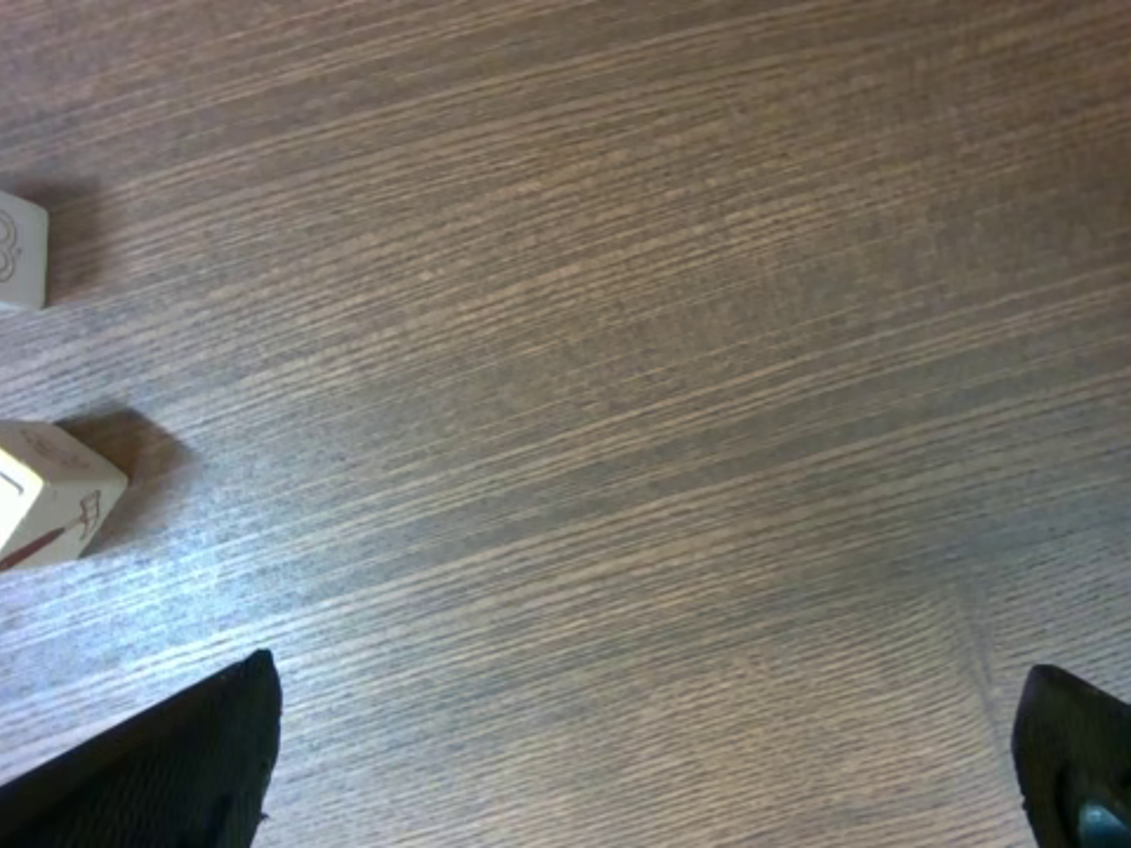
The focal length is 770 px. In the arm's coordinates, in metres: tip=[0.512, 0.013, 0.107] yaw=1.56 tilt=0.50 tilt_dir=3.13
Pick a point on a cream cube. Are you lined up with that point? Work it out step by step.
Cream cube: at (12, 491)
Where the gripper would land: (648, 580)
Offset right in the image ≈ -0.155 m
Offset up in the image ≈ 0.023 m
Image right, in the arm's axes = (cos(yaw), sin(yaw)) = (cos(1.56), sin(1.56)) = (0.011, 1.000)
Image up, in the arm's axes = (-sin(yaw), cos(yaw)) = (-1.000, 0.011)
Move = offset right · image right + offset up · image up = -0.155 · (0.011, 1.000) + 0.023 · (-1.000, 0.011) = (-0.025, -0.155) m
Goal = tip + move = (0.512, 0.013) + (-0.025, -0.155) = (0.487, -0.142) m
Distance to move = √((-0.025)² + (-0.155)²) = 0.157 m
Lined up (within 0.02 m)? 0.157 ≥ 0.02, so no
